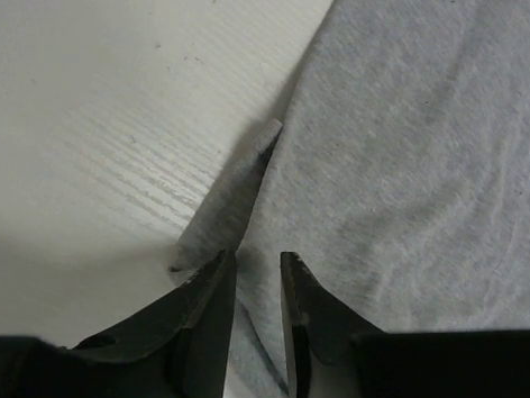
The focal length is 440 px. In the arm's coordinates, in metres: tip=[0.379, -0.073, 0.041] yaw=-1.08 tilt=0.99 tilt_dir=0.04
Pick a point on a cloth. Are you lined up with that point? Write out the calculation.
Cloth: at (448, 173)
Spot straight below the gripper: (215, 253)
Offset right in the picture ≈ 0.144 m
Offset up in the picture ≈ 0.035 m
Picture right, in the arm's axes = (cos(yaw), sin(yaw)) = (cos(-1.08), sin(-1.08)) = (0.471, -0.882)
Picture up, in the arm's axes = (-sin(yaw), cos(yaw)) = (0.882, 0.471)
Move = offset right · picture right + offset up · picture up = 0.144 · (0.471, -0.882) + 0.035 · (0.882, 0.471) = (0.099, -0.111) m
Target = tip + move = (0.379, -0.073) + (0.099, -0.111) = (0.478, -0.184) m
Length of the move = √(0.099² + (-0.111)²) = 0.149 m
Lined up (within 0.02 m)? 0.149 ≥ 0.02, so no
